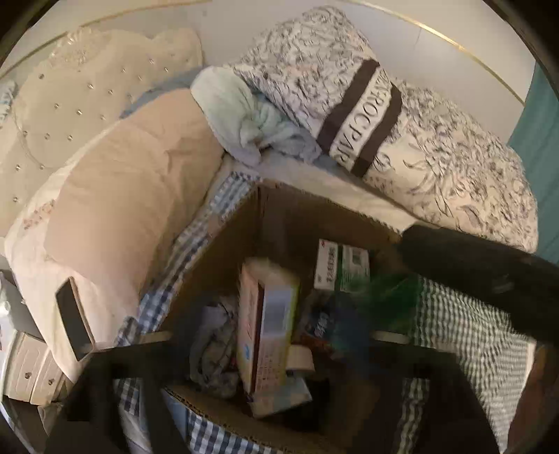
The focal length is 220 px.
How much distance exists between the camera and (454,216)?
393 millimetres

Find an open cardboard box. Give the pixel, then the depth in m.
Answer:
(279, 223), 0.325 m

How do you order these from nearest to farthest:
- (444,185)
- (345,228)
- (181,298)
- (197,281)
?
(181,298) → (197,281) → (345,228) → (444,185)

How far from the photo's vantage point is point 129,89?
67.0cm

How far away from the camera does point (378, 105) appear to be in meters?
0.345

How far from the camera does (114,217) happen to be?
274mm

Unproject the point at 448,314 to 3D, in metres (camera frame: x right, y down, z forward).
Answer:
(0.380, 0.162, 0.320)

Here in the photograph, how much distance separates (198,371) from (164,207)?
256 millimetres

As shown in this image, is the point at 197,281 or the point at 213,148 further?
the point at 213,148

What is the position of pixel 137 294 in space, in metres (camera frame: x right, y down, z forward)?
(-0.179, 0.075, 0.242)

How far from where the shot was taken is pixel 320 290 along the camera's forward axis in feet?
0.845

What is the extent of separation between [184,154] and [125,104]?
75.7 centimetres

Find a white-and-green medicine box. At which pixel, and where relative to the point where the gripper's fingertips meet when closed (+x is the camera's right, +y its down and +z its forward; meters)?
[340, 269], offset (0.092, 0.005, 0.141)

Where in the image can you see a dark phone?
[71,314]

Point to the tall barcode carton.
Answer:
[269, 331]

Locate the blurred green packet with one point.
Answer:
(384, 300)

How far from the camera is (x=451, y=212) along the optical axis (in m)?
0.390

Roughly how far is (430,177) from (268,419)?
0.543 m

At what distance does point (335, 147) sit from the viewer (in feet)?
1.351

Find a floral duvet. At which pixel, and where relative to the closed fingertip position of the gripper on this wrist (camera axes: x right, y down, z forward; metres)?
(436, 147), offset (0.386, -0.249, 0.226)

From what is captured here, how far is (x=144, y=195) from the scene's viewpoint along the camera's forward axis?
315 mm

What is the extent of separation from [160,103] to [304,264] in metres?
0.553

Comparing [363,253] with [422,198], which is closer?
[363,253]
